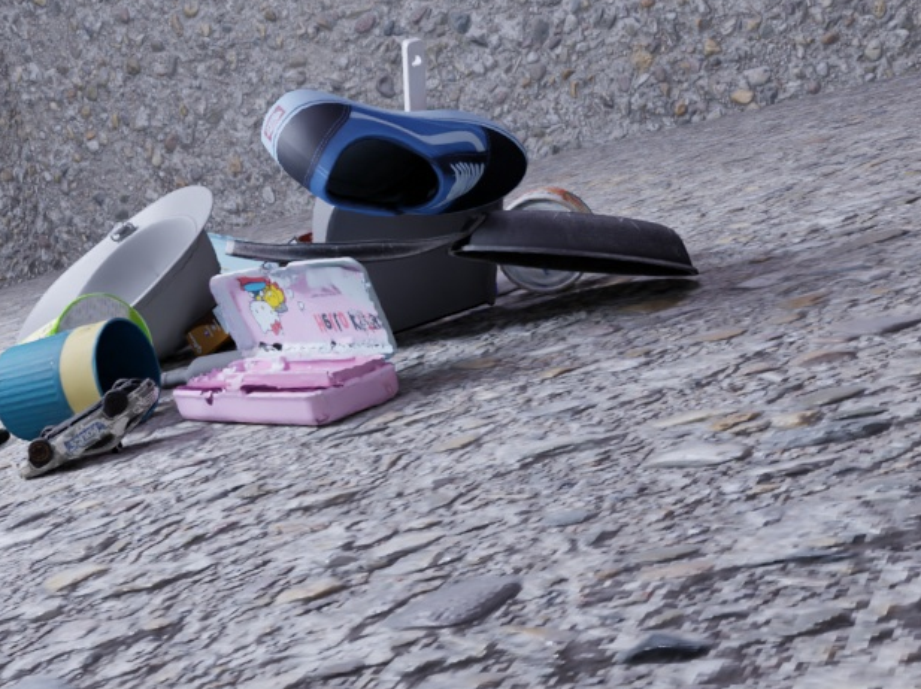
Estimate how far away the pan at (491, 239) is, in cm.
100.7
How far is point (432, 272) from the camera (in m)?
1.046
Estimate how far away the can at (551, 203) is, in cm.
115.3
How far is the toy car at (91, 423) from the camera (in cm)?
95.8
